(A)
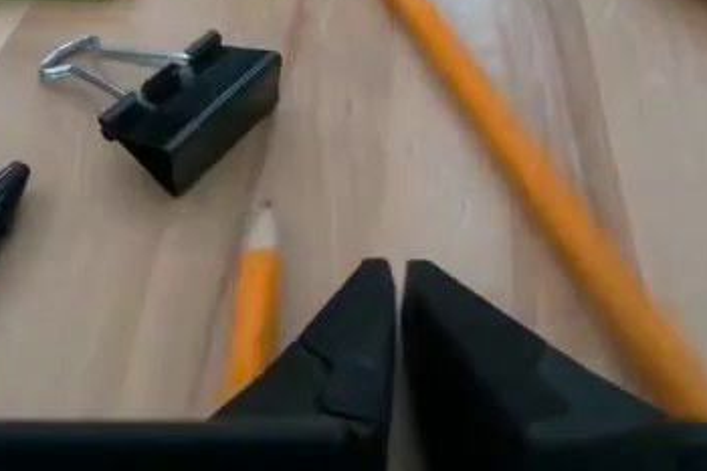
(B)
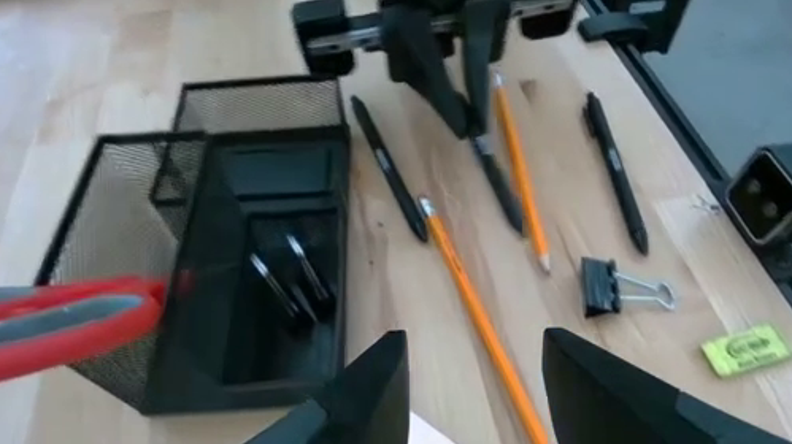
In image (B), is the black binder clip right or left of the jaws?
right
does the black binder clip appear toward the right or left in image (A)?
left
